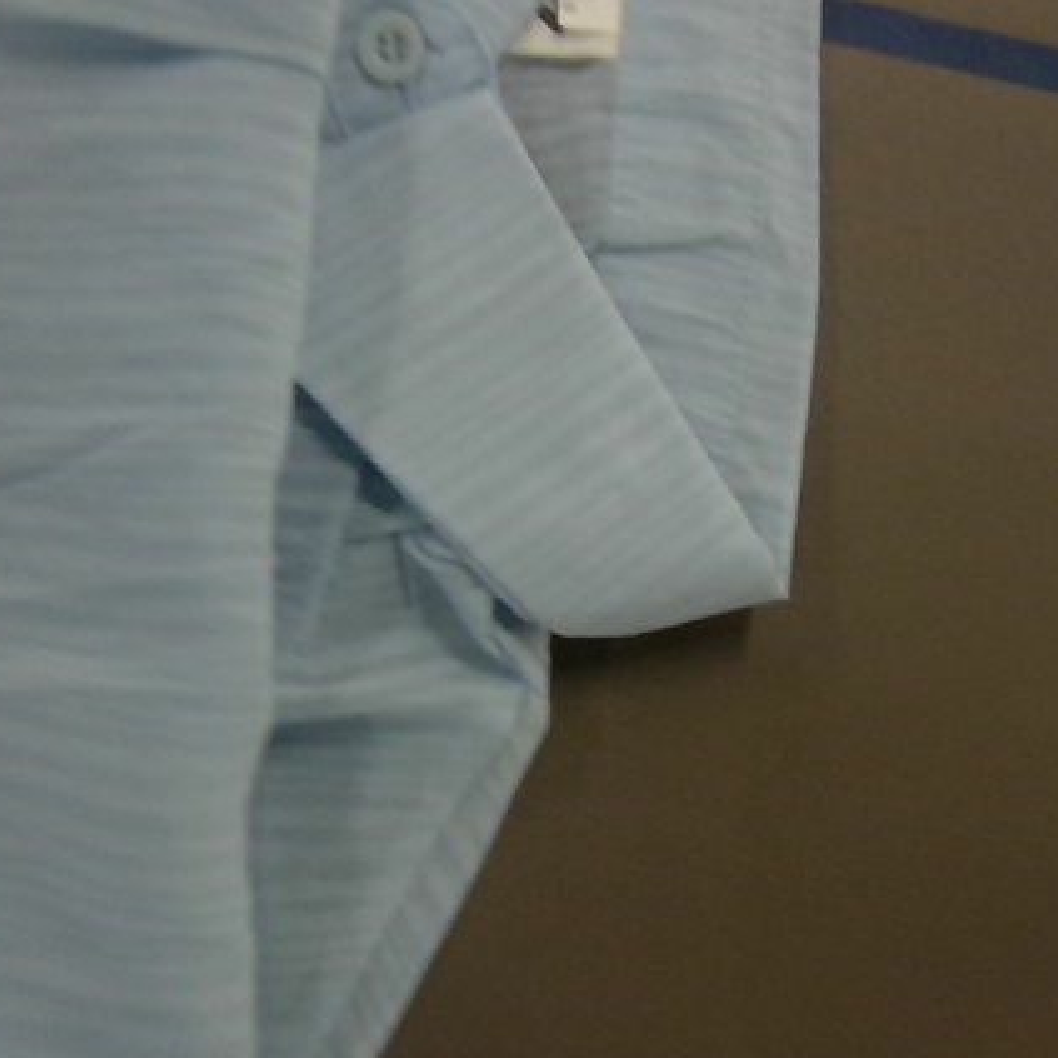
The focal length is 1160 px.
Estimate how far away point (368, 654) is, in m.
0.20
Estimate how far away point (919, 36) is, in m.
0.23
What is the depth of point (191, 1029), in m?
0.18
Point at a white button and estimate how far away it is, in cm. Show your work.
Pixel: (388, 38)
Edge pixels: (390, 11), (390, 83)
Size in the image = 83 - 11 = 72 px
Actual size: about 1.3 cm
Depth = focal length * actual size / size in the image = 1160 * 1.3 / 72 = 20.9 cm
